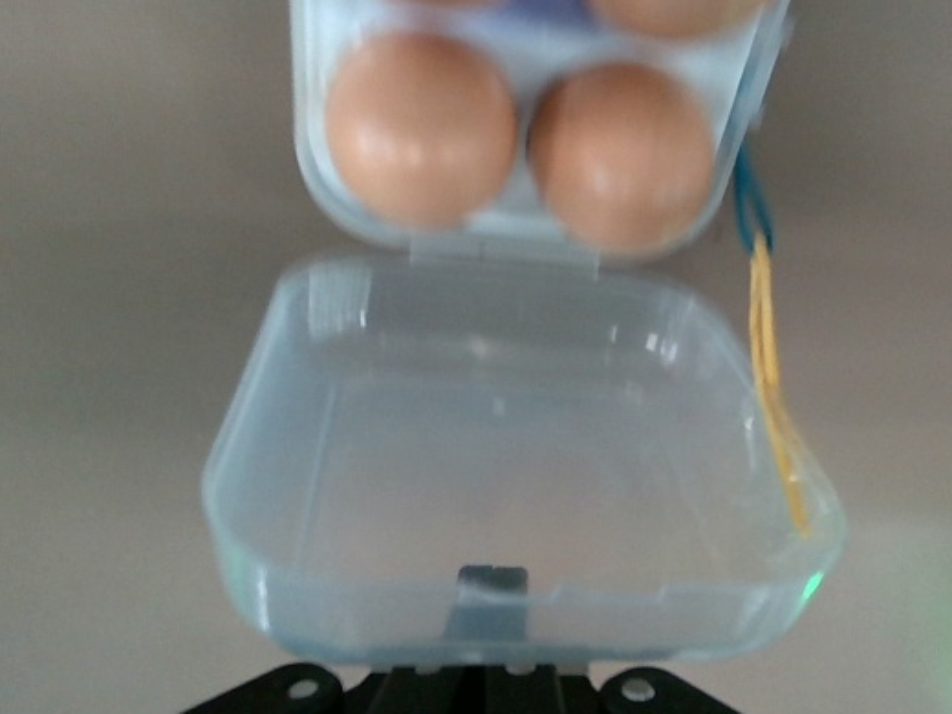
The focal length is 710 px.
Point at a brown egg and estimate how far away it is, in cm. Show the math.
Position in the image: (423, 123)
Edge pixels: (421, 33), (421, 227)
Size in the image = 227 - 33 = 194 px
Real size ~ 3.9 cm
Depth = focal length * real size / size in the image = 710 * 3.9 / 194 = 14.3 cm
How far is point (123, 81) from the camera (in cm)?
17.3
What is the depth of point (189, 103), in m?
0.179
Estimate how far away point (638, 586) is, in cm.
28.2
